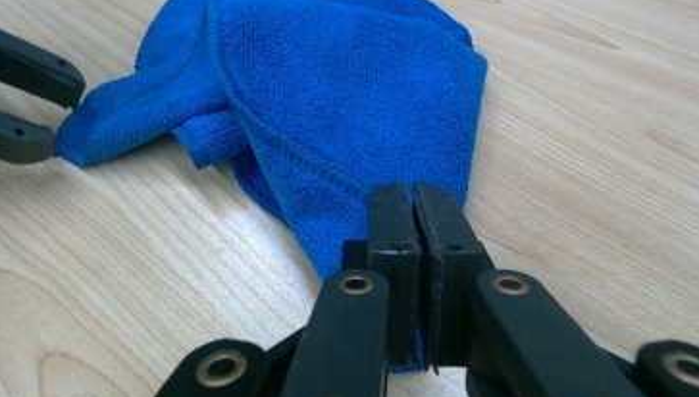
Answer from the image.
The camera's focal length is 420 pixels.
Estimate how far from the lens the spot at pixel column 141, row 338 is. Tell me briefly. Somewhere near 14.5 centimetres.
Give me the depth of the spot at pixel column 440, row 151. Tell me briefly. Maybe 16.7 centimetres.
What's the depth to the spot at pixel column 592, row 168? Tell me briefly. 17.4 centimetres or so.
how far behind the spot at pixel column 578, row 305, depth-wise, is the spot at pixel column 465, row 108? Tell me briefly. The spot at pixel column 465, row 108 is farther by 3.6 centimetres.
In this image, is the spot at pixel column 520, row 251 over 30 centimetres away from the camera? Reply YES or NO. NO
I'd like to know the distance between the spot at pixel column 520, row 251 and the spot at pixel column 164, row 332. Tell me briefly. Roughly 13.0 centimetres in a straight line.
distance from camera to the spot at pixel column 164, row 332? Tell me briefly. It's roughly 14.5 centimetres from the lens.
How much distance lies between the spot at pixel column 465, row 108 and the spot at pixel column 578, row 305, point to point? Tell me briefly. Just about 8.9 centimetres.
